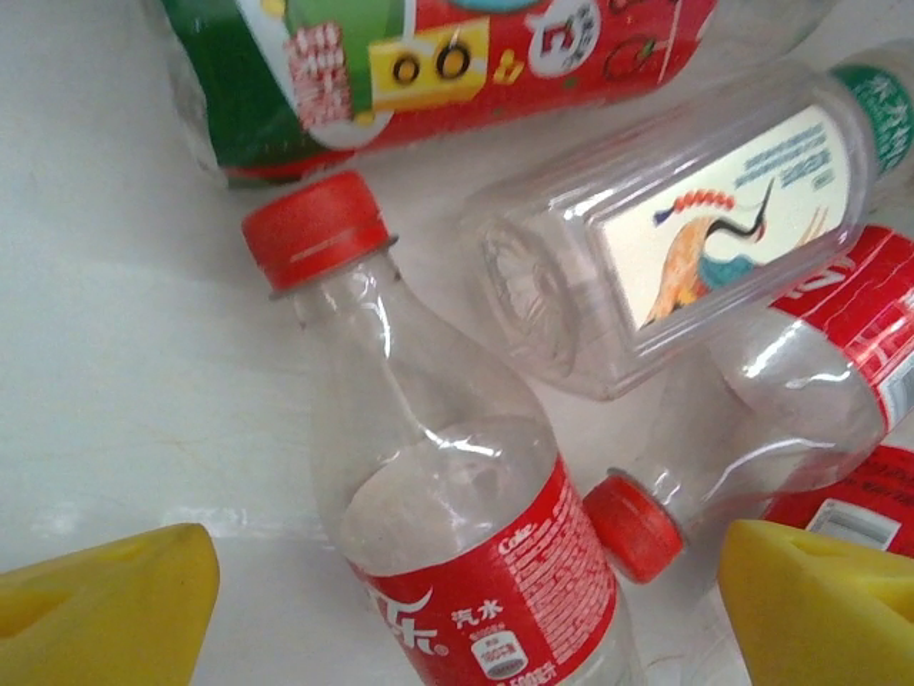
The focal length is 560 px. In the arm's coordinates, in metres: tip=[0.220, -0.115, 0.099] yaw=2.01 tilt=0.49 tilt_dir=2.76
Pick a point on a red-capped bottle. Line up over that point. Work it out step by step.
Red-capped bottle: pixel (457, 528)
Going straight down, the gripper lands at: (418, 492)
Offset right in the picture ≈ 0.007 m
Offset up in the picture ≈ -0.008 m
Picture right, in the arm's axes = (cos(yaw), sin(yaw)) = (cos(2.01), sin(2.01)) = (-0.425, 0.905)
Picture up, in the arm's axes = (-sin(yaw), cos(yaw)) = (-0.905, -0.425)
Move = offset right × picture right + offset up × picture up = 0.007 × (-0.425, 0.905) + (-0.008) × (-0.905, -0.425) = (0.004, 0.010) m
New position = tip + move = (0.220, -0.115) + (0.004, 0.010) = (0.224, -0.105) m
Length of the move = √(0.004² + 0.010²) = 0.011 m
Lined up before the move (within 0.02 m)? 0.011 < 0.02, so yes
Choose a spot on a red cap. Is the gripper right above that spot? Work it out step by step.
Red cap: pixel (314, 229)
Going straight down, the gripper lands at: (418, 492)
Offset right in the picture ≈ -0.018 m
Offset up in the picture ≈ 0.056 m
Picture right, in the arm's axes = (cos(yaw), sin(yaw)) = (cos(2.01), sin(2.01)) = (-0.425, 0.905)
Picture up, in the arm's axes = (-sin(yaw), cos(yaw)) = (-0.905, -0.425)
Move = offset right × picture right + offset up × picture up = -0.018 × (-0.425, 0.905) + 0.056 × (-0.905, -0.425) = (-0.043, -0.040) m
New position = tip + move = (0.220, -0.115) + (-0.043, -0.040) = (0.177, -0.155) m
Length of the move = √((-0.043)² + (-0.040)²) = 0.059 m
Lined up (within 0.02 m)? 0.059 ≥ 0.02, so no
